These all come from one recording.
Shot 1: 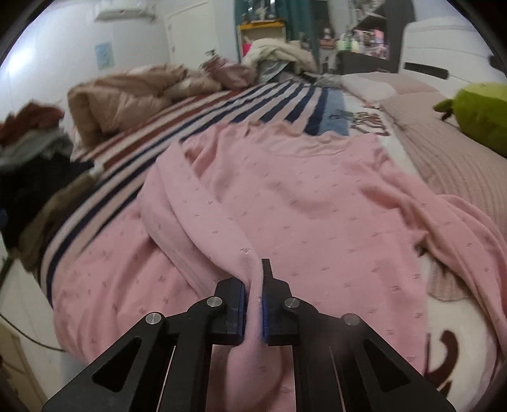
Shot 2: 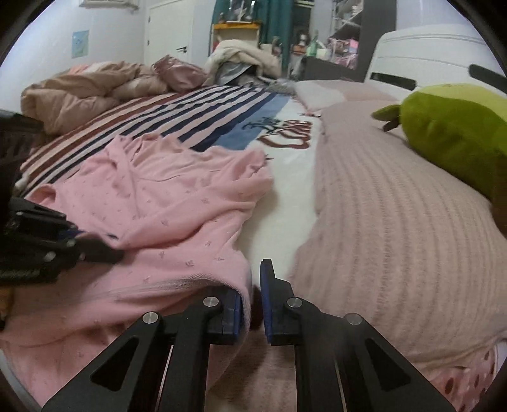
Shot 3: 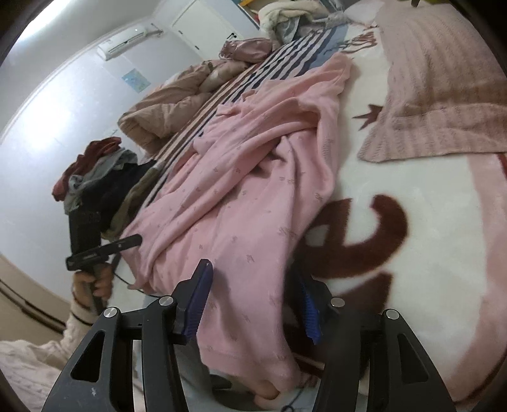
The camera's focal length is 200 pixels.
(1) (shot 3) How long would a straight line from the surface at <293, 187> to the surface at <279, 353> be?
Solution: 102 millimeters.
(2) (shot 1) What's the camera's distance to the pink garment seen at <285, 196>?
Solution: 200 millimeters.
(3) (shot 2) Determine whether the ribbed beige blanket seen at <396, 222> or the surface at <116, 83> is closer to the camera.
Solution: The ribbed beige blanket seen at <396, 222>.
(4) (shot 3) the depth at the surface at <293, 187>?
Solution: 129 millimeters.
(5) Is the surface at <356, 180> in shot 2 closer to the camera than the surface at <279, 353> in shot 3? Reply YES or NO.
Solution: NO.
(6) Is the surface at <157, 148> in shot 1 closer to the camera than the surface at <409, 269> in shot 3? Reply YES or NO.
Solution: NO.
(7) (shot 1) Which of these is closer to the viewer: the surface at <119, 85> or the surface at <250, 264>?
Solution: The surface at <250, 264>.
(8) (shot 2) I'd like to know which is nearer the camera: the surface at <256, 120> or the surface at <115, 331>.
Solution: The surface at <115, 331>.
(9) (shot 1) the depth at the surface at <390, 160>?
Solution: 222 millimeters.
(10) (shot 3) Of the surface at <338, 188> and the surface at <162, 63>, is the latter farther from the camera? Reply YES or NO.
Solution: YES.
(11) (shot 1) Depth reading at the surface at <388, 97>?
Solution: 465 millimeters.
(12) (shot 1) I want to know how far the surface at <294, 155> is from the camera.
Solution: 270 millimeters.
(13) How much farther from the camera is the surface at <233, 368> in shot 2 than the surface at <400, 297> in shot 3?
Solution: 30 millimeters.
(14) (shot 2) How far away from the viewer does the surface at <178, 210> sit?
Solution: 164 millimeters.
